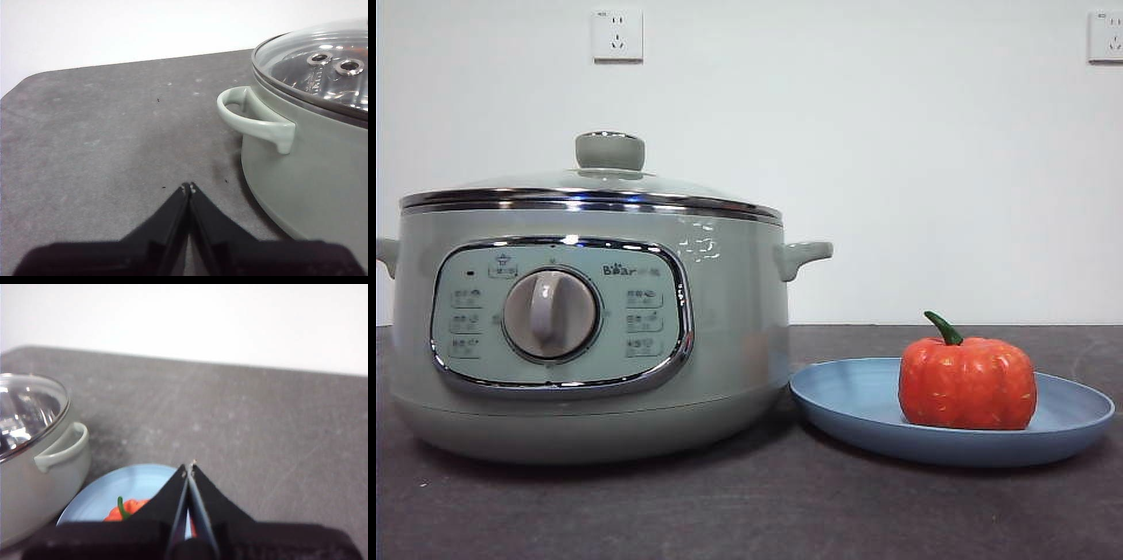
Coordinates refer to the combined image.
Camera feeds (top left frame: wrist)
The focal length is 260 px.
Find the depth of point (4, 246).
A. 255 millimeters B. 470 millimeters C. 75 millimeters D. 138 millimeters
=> A
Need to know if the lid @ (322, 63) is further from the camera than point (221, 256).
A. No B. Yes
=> B
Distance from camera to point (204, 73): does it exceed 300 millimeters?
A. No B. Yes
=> B
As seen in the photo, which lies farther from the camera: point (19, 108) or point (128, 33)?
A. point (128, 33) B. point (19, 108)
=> A
